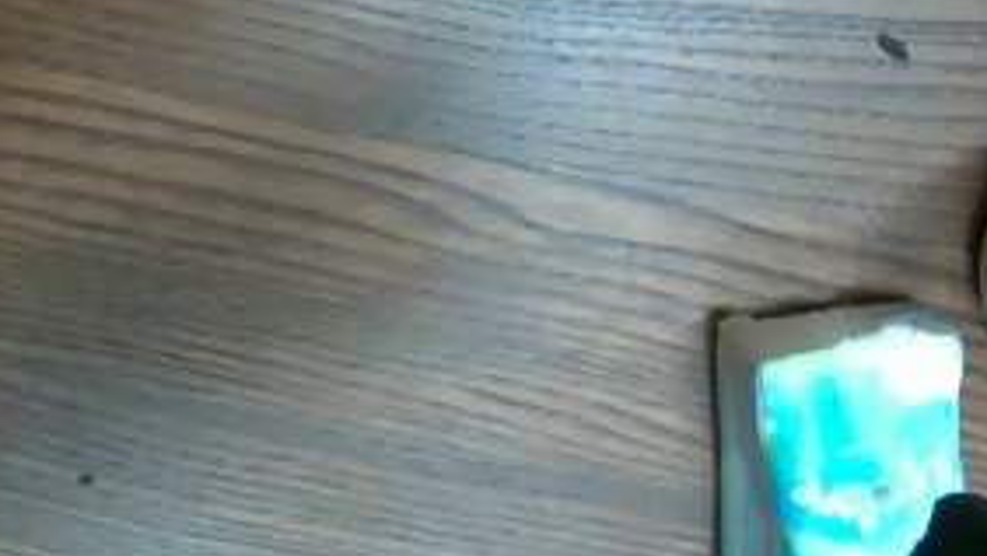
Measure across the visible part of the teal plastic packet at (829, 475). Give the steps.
True size ≈ 5.1 cm
Opposite edges: (721, 477), (959, 473)
Size in the image = √((959 - 721)² + (477 - 473)²) = 238 px
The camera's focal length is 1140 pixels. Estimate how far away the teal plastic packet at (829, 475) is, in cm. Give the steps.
Depth = focal length × true size / size in the image = 1140 × 5.1 / 238 = 24.4 cm
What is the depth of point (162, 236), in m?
0.269
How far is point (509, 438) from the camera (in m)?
0.279
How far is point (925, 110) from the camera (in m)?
0.270
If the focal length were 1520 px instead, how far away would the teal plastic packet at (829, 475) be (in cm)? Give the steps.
Depth = focal length × true size / size in the image = 1520 × 5.1 / 238 = 32.6 cm
